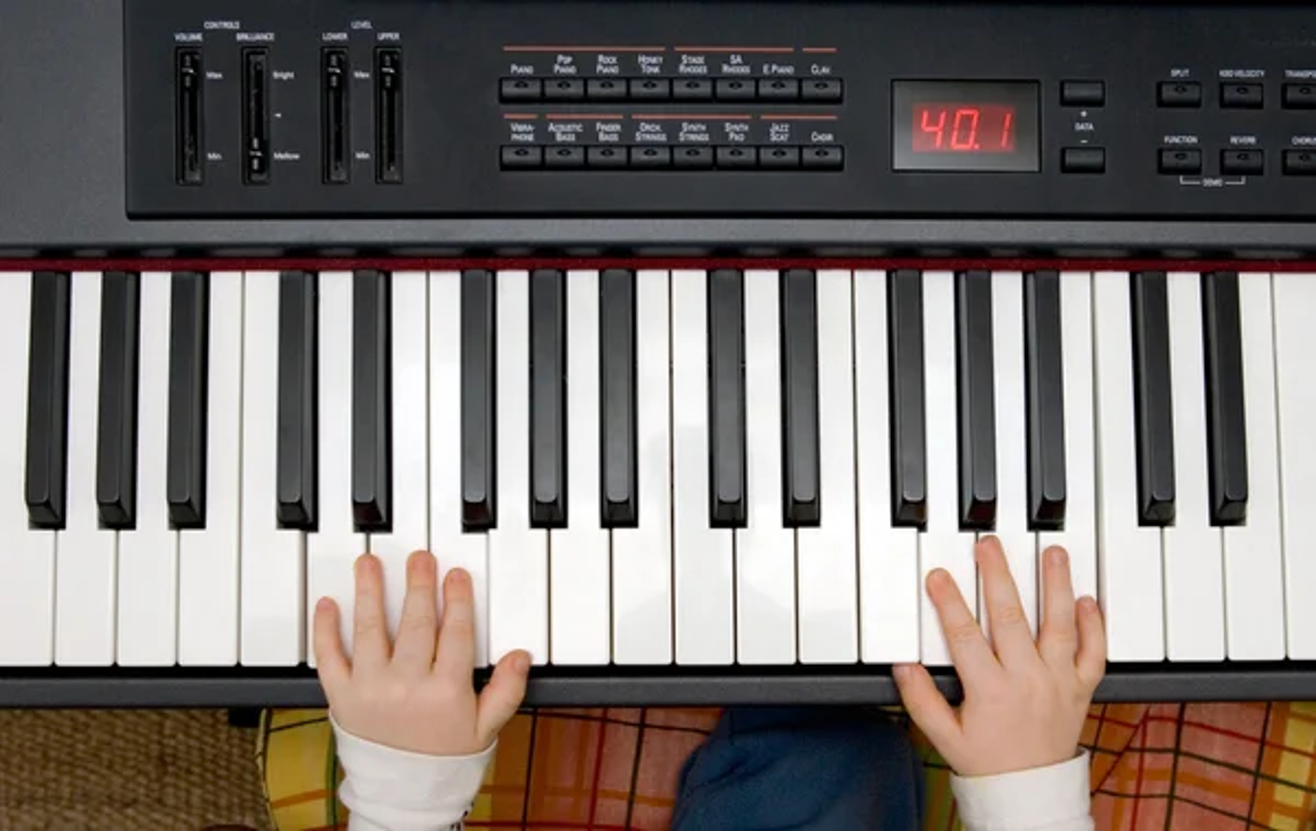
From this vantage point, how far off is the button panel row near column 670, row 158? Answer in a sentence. The distance from the camera to the button panel row near column 670, row 158 is 69.3 centimeters.
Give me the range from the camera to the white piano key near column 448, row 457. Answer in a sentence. The depth at the white piano key near column 448, row 457 is 70.2 centimeters.
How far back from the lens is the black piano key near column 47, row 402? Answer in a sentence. Seen from the camera, the black piano key near column 47, row 402 lies at a depth of 70.4 centimeters.
